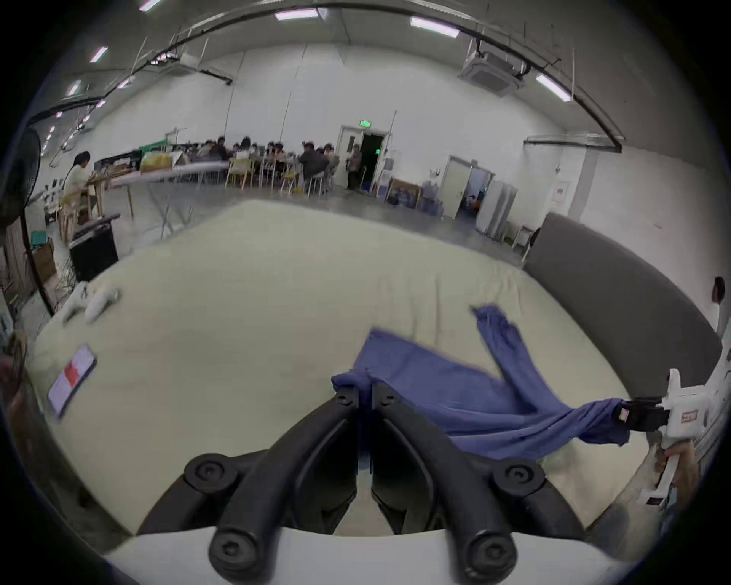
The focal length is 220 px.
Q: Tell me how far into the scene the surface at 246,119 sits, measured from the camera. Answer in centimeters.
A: 517.6 cm
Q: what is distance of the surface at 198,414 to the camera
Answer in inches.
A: 8.1 in
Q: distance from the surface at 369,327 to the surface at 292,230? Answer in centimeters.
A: 61.1 cm
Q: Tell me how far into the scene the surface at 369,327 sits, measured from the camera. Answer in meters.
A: 0.454 m
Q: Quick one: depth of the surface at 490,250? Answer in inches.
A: 176.4 in
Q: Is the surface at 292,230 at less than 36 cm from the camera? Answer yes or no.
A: No
